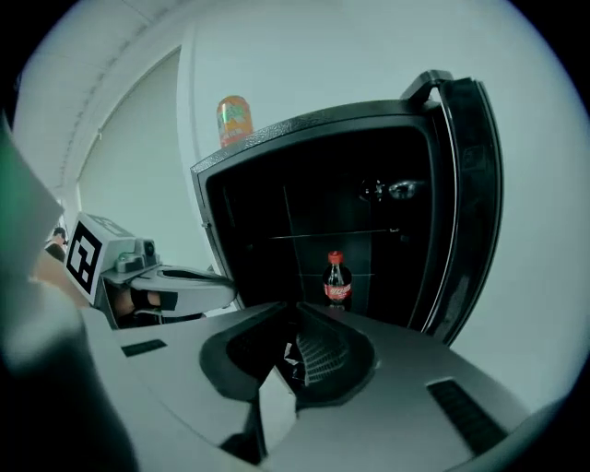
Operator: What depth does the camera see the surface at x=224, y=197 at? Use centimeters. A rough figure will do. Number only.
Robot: 24
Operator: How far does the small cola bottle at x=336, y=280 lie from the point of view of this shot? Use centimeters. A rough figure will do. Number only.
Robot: 27
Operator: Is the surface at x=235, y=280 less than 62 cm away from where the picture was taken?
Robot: Yes
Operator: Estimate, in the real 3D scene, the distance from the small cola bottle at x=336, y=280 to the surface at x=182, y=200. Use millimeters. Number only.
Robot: 823
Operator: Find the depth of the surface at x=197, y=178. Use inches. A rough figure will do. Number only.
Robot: 8
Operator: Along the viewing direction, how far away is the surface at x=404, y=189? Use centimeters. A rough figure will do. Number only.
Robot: 15
